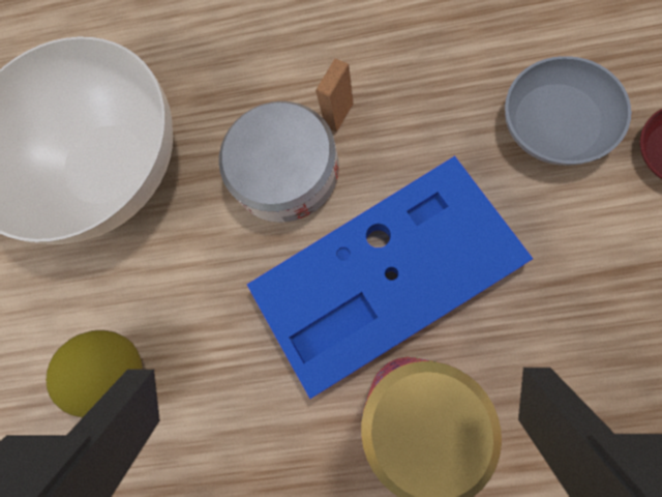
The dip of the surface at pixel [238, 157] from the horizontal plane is 0°.
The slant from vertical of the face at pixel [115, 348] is 25°.
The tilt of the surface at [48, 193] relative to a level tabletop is 30°.
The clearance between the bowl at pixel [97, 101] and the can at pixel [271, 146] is 0.03 meters.
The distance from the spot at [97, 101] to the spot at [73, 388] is 0.23 meters.
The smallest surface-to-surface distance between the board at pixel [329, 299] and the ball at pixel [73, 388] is 0.09 meters.
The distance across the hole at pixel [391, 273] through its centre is 0.01 meters.
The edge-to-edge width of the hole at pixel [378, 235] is 0.02 meters.
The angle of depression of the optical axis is 75°.
